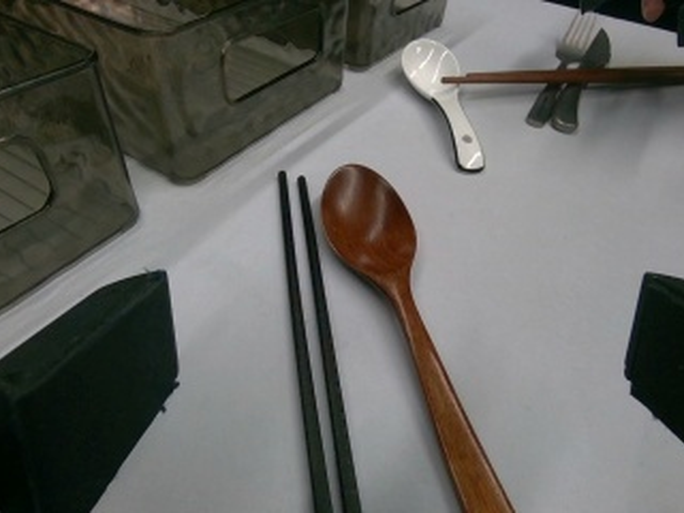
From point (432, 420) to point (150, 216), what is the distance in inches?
6.16

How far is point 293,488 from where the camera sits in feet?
0.467

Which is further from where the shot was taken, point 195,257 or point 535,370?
point 195,257

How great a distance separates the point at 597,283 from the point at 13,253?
243mm

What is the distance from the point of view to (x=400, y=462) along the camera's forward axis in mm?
149

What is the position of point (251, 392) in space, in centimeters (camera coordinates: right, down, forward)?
(-3.2, 4.8, 16.4)

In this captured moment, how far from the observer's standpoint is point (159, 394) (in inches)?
3.22

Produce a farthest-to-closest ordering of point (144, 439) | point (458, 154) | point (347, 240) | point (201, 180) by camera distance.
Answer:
1. point (458, 154)
2. point (201, 180)
3. point (347, 240)
4. point (144, 439)

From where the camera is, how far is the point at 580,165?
0.280m

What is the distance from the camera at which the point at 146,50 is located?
0.188 metres

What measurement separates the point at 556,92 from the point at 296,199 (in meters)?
0.228

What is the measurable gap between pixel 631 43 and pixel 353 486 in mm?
484

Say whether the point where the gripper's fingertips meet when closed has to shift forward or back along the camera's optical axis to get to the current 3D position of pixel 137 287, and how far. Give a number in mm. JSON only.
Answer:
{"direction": "back", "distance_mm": 32}

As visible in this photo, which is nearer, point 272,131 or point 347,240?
point 347,240

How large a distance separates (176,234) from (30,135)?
2.77 inches

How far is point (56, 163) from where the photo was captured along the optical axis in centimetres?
17.1

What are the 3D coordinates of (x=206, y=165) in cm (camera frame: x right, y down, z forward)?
(-7.0, -4.7, 24.1)

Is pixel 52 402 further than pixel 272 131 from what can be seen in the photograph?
No

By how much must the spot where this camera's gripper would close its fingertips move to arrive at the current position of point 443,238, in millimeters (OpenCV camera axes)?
(35, -15, 113)

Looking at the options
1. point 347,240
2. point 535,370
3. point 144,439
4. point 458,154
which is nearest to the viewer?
point 144,439

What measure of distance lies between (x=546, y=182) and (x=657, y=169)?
3.27 inches

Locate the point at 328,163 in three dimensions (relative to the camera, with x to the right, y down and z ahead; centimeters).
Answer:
(-0.8, -5.2, 26.1)

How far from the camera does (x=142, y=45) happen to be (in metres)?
0.187

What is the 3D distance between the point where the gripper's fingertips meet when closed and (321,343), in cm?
7.3

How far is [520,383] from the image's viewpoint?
17.2 cm

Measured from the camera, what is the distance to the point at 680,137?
313 millimetres

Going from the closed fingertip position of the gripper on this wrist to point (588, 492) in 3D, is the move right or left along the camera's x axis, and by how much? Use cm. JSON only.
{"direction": "right", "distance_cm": 6.5}
